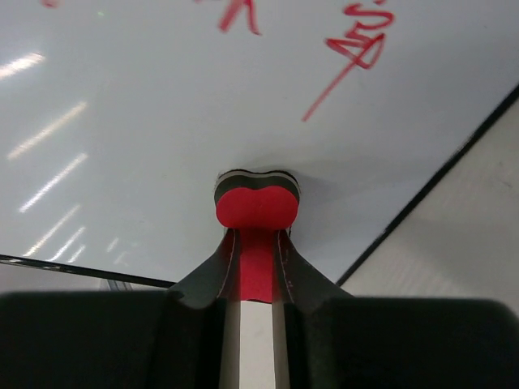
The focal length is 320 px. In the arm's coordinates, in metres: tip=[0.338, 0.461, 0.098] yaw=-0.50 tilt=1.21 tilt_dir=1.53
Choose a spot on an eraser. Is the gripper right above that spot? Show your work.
Eraser: at (257, 207)
Going straight down, the gripper lands at: (257, 236)
Offset right in the picture ≈ 0.010 m
Offset up in the picture ≈ 0.012 m
Picture right, in the arm's axes = (cos(yaw), sin(yaw)) = (cos(-0.50), sin(-0.50)) = (0.878, -0.479)
Picture up, in the arm's axes = (-sin(yaw), cos(yaw)) = (0.479, 0.878)
Move = offset right * picture right + offset up * picture up = 0.010 * (0.878, -0.479) + 0.012 * (0.479, 0.878) = (0.015, 0.006) m
New position = tip + move = (0.338, 0.461) + (0.015, 0.006) = (0.353, 0.467) m
Length of the move = sqrt(0.015^2 + 0.006^2) = 0.016 m
Lined up (within 0.02 m)? 0.016 < 0.02, so yes
